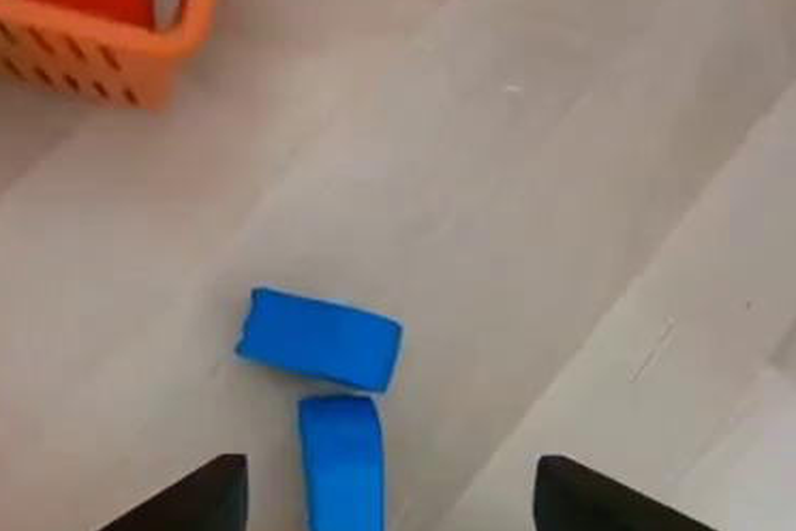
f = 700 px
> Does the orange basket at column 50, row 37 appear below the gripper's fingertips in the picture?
No.
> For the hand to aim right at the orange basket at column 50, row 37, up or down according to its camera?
Up.
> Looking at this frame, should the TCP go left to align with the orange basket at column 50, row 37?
Yes.
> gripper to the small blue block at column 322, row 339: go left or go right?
Left.
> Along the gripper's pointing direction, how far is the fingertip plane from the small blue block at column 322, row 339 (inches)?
2.4 inches.
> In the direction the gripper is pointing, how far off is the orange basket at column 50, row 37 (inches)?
2.1 inches.
